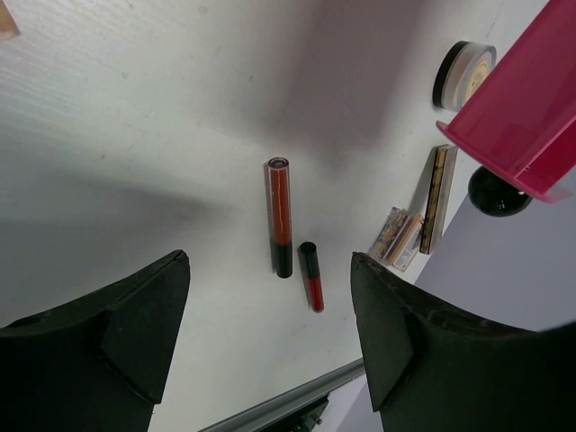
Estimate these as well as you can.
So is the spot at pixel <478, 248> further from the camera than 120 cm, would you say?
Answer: no
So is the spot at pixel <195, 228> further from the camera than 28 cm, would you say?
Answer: no
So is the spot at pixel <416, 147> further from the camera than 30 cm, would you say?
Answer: yes
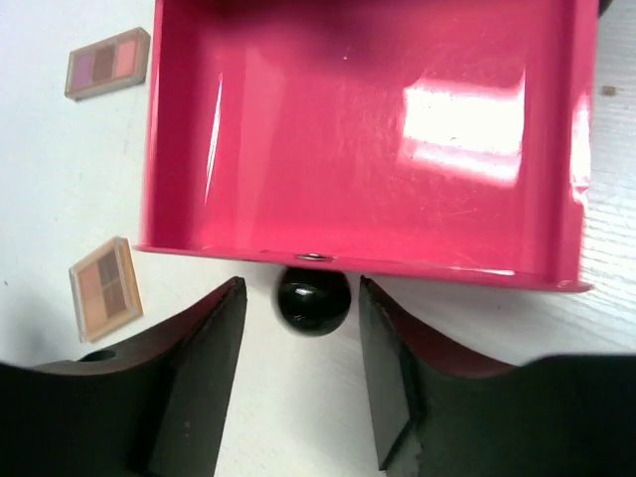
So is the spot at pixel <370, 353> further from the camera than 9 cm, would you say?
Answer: yes
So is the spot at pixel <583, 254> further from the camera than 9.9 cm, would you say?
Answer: yes
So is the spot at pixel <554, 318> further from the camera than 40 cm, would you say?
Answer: no
